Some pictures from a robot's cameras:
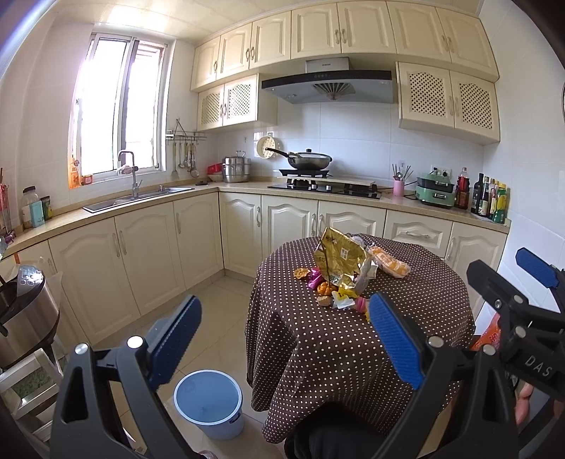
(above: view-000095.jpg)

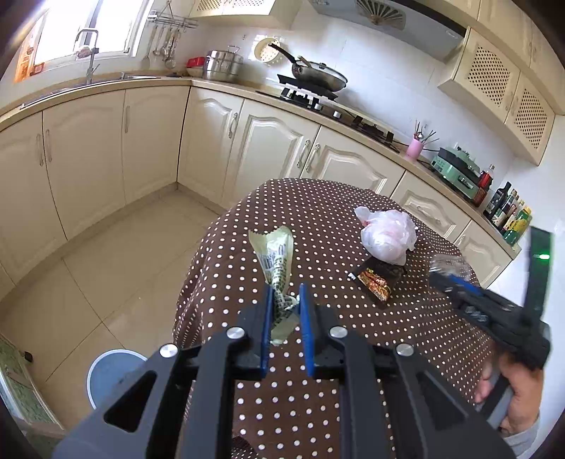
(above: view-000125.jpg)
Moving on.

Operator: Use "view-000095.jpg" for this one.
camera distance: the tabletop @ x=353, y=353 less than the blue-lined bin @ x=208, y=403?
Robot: yes
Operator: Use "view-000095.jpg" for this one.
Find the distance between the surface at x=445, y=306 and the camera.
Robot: Close to 35.2 cm.
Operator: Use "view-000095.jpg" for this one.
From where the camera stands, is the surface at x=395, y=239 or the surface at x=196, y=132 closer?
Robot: The surface at x=395, y=239 is in front.
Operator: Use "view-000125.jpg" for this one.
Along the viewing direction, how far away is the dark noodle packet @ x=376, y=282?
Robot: Around 23.2 cm.
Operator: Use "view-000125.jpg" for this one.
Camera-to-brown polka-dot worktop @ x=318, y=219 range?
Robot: The depth is 30.4 cm.
